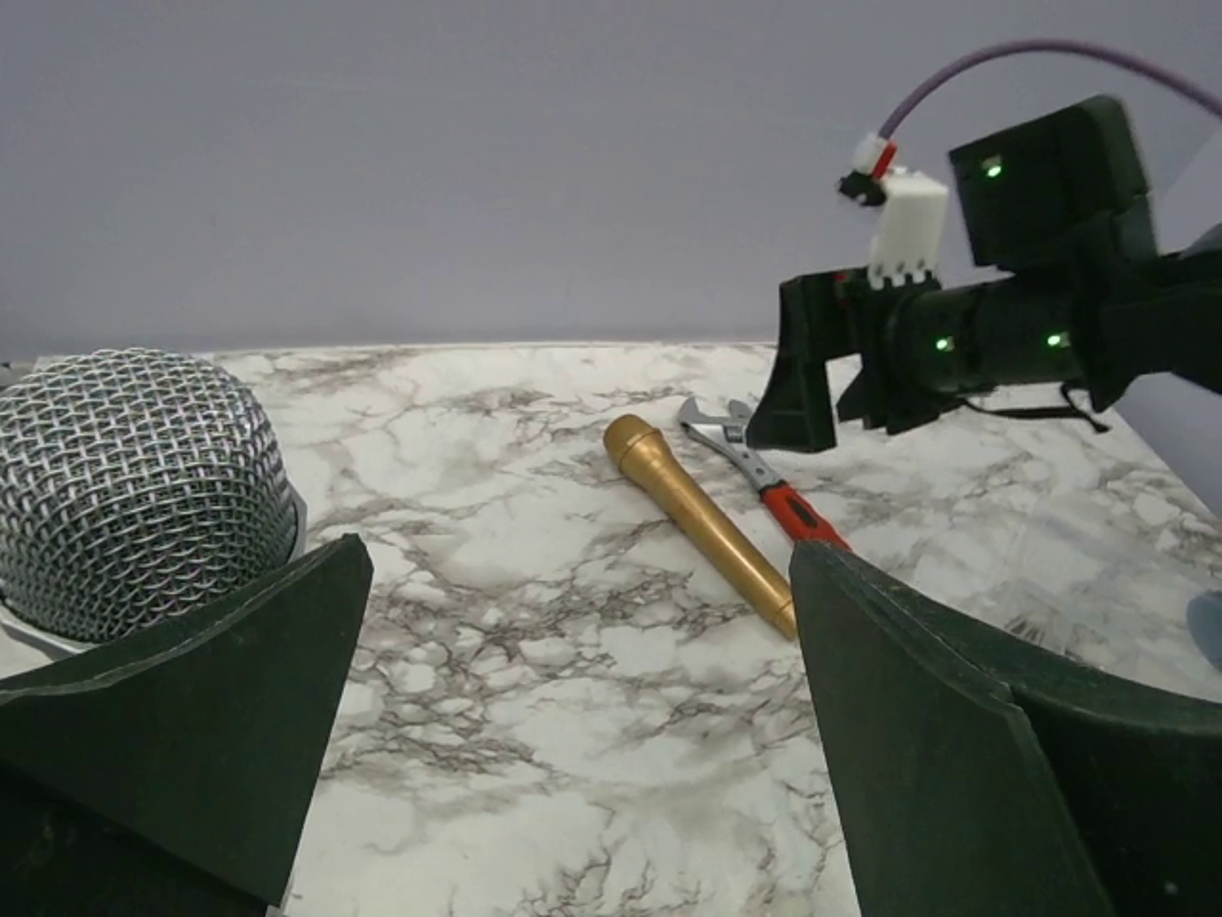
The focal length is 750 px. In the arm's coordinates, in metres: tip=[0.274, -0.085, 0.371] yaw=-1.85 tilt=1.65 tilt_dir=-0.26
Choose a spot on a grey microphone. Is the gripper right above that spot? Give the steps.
Grey microphone: at (149, 501)
Going straight down, the gripper lands: below the image
Offset right in the image ~ -0.066 m
Offset up in the image ~ -0.022 m (as if seen from straight overhead; perspective puts the point's pixel above the landing spot)
Image right, in the arm's axes = (cos(yaw), sin(yaw)) = (cos(-1.85), sin(-1.85)) = (-0.276, -0.961)
Image up, in the arm's axes = (-sin(yaw), cos(yaw)) = (0.961, -0.276)
Move = offset right * image right + offset up * image up = -0.066 * (-0.276, -0.961) + (-0.022) * (0.961, -0.276) = (-0.003, 0.069) m
New position = tip + move = (0.274, -0.085) + (-0.003, 0.069) = (0.271, -0.016) m
Distance to move = sqrt((-0.003)**2 + 0.069**2) = 0.069 m
Lined up (within 0.02 m)? 0.069 >= 0.02, so no
